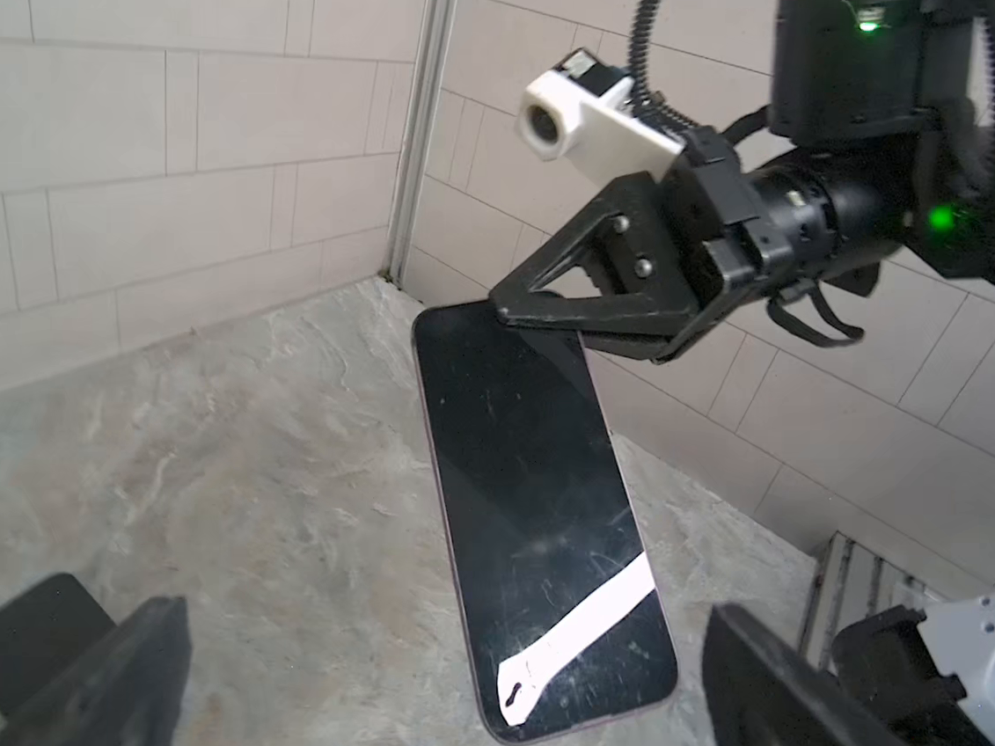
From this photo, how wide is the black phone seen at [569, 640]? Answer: 70 mm
